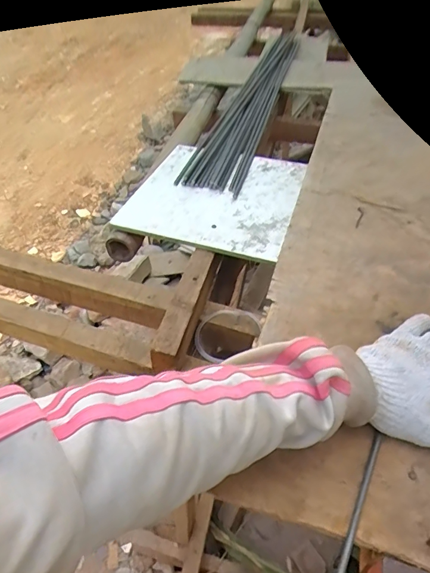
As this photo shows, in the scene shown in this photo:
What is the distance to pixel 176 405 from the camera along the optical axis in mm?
273

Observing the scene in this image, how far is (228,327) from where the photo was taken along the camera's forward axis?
59.1 cm

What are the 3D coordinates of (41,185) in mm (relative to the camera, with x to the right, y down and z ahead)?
(-1097, -640, 2640)

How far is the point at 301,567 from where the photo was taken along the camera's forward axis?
1.151 metres

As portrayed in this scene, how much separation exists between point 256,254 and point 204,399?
355 mm

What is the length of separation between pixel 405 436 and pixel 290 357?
0.459 ft

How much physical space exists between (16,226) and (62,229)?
0.230 metres

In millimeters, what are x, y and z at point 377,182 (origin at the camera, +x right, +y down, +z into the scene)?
(280, -179, 716)

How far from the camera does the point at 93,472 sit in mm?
227

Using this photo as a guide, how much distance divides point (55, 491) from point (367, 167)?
727 mm

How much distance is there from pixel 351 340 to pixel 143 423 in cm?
31.2

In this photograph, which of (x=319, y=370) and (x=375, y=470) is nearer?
(x=319, y=370)

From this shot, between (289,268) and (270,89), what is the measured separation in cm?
67.1

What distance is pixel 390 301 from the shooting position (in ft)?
1.737

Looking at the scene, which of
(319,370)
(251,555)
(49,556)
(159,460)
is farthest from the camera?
(251,555)

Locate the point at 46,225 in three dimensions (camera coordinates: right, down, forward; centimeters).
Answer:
(-91.3, -33.0, 225.2)

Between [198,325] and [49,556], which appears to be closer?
[49,556]

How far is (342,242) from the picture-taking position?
0.609 m

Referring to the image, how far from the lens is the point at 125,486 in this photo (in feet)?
0.778

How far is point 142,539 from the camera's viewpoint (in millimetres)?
1182

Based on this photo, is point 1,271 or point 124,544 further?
point 124,544

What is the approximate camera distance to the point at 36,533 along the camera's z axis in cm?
19.3

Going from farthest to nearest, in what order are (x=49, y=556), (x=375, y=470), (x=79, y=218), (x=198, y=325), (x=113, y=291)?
1. (x=79, y=218)
2. (x=113, y=291)
3. (x=198, y=325)
4. (x=375, y=470)
5. (x=49, y=556)
